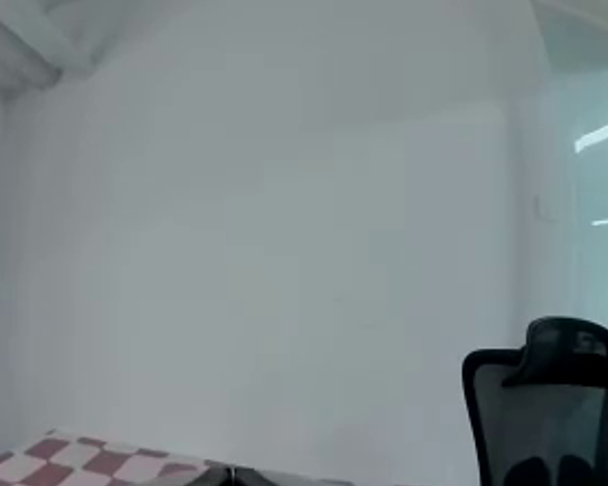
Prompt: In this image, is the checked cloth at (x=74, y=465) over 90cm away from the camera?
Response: no

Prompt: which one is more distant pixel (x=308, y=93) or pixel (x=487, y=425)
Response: pixel (x=308, y=93)

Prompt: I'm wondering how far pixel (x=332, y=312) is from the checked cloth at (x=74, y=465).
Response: 86.0cm

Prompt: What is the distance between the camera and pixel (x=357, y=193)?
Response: 115.2cm

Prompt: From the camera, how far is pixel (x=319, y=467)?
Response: 102.2cm

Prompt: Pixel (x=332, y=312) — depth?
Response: 109.8cm

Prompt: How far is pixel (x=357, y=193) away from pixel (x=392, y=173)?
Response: 14.1cm

